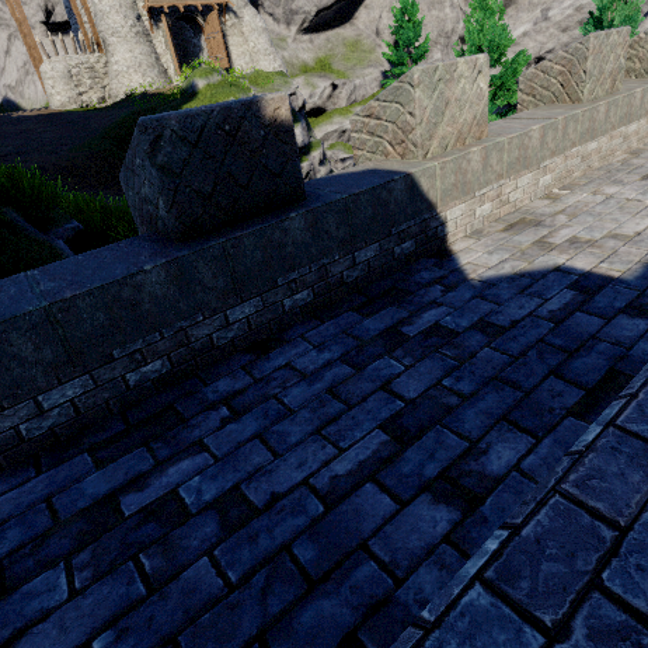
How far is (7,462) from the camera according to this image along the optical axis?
11.0 ft

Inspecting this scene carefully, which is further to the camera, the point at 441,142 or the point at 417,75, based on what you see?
the point at 441,142

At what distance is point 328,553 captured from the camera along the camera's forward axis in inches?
94.2

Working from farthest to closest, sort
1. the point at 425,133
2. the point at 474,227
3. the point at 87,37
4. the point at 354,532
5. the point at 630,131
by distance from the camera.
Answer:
the point at 87,37
the point at 630,131
the point at 474,227
the point at 425,133
the point at 354,532

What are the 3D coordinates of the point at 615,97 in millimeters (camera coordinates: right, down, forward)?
(4814, -3745, 7055)

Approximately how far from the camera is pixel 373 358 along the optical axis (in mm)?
3809

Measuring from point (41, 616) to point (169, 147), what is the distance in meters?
3.07

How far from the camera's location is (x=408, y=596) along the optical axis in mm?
2137

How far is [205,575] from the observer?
2415 mm

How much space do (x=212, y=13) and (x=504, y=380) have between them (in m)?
36.0

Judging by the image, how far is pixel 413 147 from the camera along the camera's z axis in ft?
17.0

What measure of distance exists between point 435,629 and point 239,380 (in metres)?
2.89

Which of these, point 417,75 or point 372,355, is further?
point 417,75

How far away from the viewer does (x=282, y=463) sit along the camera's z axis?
9.74 ft

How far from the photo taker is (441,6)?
38.4 metres

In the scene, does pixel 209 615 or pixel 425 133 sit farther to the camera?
pixel 425 133

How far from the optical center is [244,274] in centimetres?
397

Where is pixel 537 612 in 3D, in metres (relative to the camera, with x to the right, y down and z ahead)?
(0.52, 0.69, 1.08)

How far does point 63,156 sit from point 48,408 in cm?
1878

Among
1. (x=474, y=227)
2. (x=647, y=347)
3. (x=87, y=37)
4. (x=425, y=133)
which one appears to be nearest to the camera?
(x=647, y=347)

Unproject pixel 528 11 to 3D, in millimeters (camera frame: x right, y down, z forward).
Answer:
(17468, -26666, 36533)

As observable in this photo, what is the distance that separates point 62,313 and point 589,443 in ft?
10.6

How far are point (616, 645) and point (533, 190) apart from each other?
6.50 meters
